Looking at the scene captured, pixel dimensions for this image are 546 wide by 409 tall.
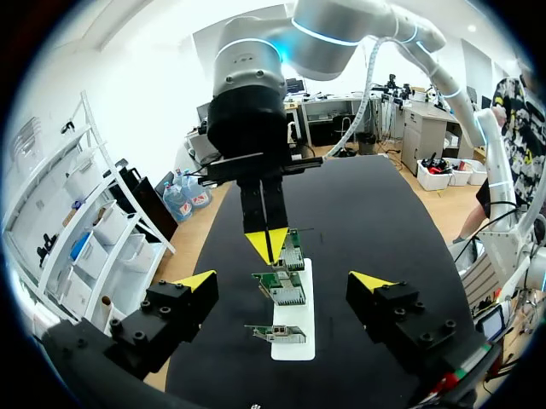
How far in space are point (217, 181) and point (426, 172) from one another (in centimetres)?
195.4

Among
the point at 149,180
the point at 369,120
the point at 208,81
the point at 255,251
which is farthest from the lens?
the point at 208,81

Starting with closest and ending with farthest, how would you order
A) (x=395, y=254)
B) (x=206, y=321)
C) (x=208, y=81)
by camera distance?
(x=206, y=321), (x=395, y=254), (x=208, y=81)

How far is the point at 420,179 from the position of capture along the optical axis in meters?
1.50

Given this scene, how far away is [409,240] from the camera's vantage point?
0.36m

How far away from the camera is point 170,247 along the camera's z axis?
151.8 cm

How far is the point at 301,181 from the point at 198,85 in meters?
3.22

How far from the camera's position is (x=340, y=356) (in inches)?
8.87

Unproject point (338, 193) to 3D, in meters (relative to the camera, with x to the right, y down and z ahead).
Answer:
(0.183, -0.046, 0.555)

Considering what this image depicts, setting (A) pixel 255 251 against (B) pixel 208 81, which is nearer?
(A) pixel 255 251

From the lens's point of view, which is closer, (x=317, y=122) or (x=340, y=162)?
(x=340, y=162)

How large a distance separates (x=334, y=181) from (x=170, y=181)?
2.27m

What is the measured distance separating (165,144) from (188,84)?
134.8cm

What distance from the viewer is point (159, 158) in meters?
1.99

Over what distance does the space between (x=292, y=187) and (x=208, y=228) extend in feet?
4.59

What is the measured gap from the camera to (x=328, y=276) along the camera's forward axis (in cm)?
36.1

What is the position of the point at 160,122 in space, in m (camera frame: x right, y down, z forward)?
(-1.719, -1.229, 1.920)

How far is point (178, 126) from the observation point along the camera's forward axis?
2.30 m

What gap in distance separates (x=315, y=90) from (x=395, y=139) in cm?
153.1

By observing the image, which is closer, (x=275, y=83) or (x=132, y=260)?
(x=275, y=83)

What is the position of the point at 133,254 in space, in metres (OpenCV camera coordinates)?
(-1.368, 0.428, 1.204)

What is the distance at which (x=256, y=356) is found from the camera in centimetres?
25.4

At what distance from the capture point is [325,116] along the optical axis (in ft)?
8.23
